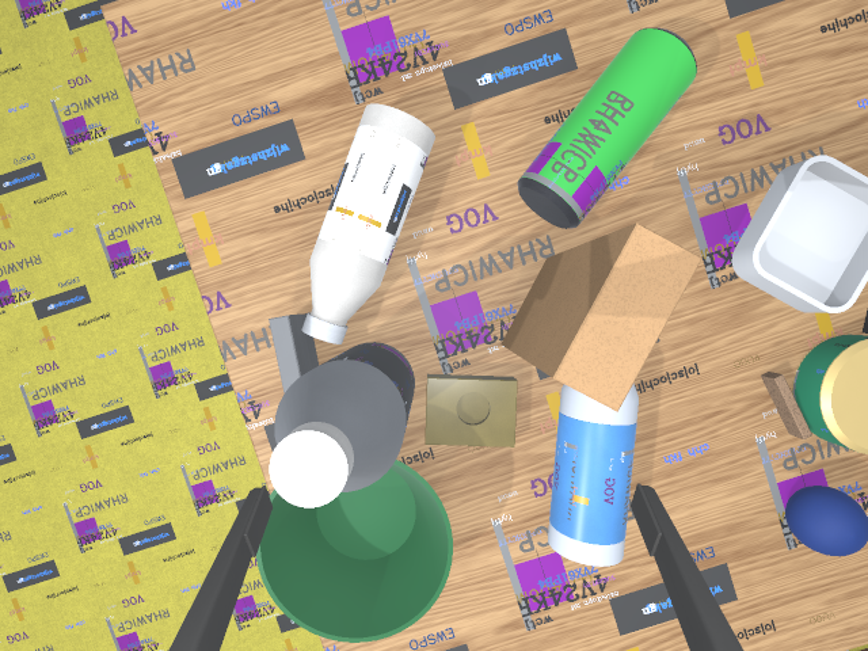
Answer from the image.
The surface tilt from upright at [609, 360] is 90 deg.
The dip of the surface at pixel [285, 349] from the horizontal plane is 0 deg.
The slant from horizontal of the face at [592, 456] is 22 deg.
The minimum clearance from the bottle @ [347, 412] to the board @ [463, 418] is 0.9 centimeters.
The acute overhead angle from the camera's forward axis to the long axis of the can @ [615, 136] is 36 deg.
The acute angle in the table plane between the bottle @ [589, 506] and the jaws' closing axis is 85 deg.
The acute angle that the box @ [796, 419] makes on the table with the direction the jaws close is 64 deg.
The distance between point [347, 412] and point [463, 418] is 16.2 centimeters.
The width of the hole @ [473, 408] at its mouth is 2.5 centimeters.
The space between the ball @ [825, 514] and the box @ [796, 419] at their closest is 3.5 centimeters.
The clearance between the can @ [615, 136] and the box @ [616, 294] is 2.1 centimeters.
